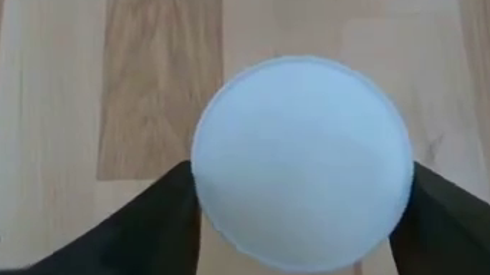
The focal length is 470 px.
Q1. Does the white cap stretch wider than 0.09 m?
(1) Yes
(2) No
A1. 2

